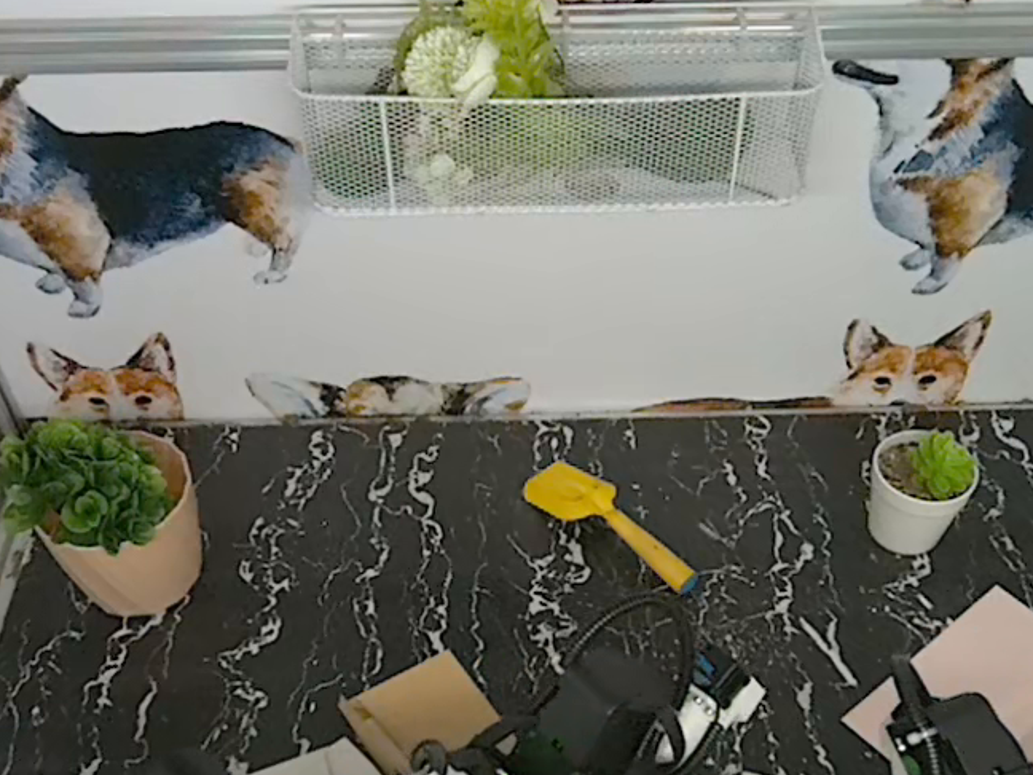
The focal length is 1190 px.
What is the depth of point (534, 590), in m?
1.103
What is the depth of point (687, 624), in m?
1.076
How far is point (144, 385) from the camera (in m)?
1.244
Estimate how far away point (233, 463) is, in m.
1.214
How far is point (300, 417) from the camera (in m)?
1.274
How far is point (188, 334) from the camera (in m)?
1.205
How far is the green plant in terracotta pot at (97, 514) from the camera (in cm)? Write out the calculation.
Edges: (97, 418), (97, 611)
Physical span: about 17.3 cm
Span in the image = 611 - 418 = 193 px
Distance from the camera = focal length * physical span / span in the image = 1190 * 17.3 / 193 = 106.7 cm
